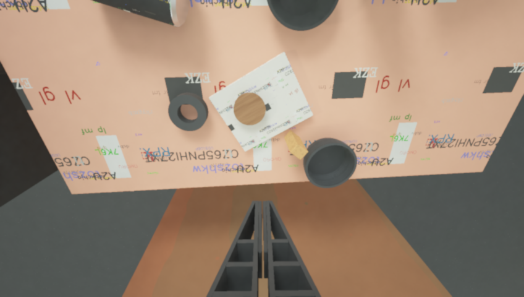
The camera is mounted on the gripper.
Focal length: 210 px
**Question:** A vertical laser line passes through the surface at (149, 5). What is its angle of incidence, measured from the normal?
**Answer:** about 37 degrees

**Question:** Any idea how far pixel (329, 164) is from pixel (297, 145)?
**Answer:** about 4.8 in

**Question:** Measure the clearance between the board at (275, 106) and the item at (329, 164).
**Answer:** about 1.9 in

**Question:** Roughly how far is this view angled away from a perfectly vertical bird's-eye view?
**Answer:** about 26 degrees

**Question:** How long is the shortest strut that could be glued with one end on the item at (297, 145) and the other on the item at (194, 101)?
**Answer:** about 5.5 in

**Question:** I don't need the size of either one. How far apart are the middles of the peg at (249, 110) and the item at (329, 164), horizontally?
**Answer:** about 6.9 in

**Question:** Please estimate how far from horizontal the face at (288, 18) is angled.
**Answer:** about 51 degrees

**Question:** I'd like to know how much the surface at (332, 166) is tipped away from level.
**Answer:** about 0 degrees

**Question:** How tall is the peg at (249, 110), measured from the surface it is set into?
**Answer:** about 0.4 in

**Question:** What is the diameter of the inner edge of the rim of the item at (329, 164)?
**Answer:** about 3.4 in

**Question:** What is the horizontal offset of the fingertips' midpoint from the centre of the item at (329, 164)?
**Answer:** about 6.8 in

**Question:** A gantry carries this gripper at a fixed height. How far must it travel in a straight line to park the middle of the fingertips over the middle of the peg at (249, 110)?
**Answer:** about 0.3 in

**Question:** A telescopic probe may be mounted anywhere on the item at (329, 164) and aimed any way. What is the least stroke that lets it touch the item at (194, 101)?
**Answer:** about 7.3 in

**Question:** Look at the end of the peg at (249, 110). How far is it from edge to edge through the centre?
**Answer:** about 2.1 in

